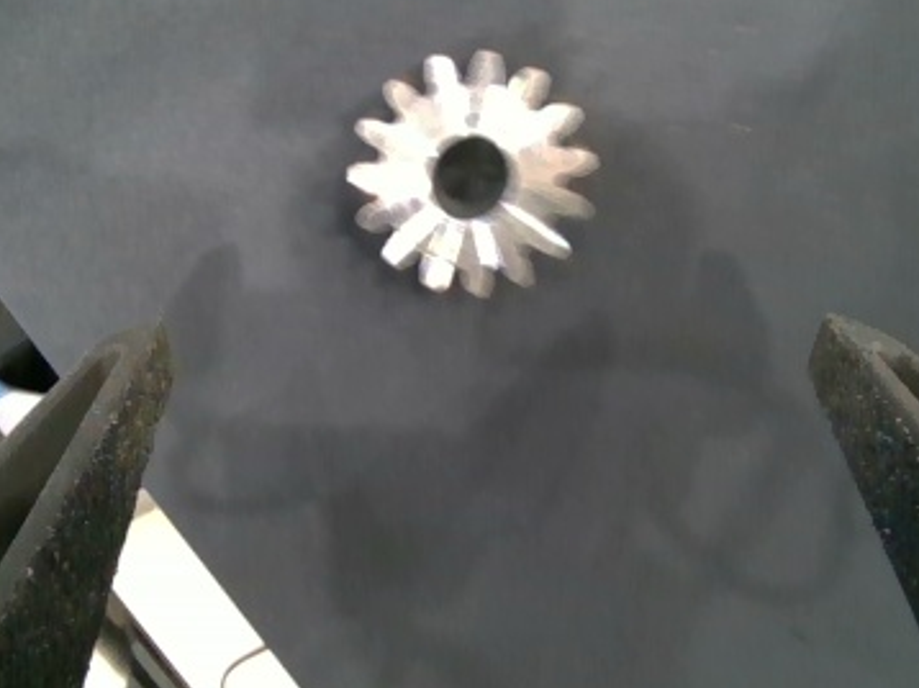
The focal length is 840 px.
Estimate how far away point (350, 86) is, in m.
0.164
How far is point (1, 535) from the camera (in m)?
0.088
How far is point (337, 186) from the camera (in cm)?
17.2
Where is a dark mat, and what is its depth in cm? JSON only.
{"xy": [789, 224], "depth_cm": 16.9}
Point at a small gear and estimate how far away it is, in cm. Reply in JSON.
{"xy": [471, 170], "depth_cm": 14.9}
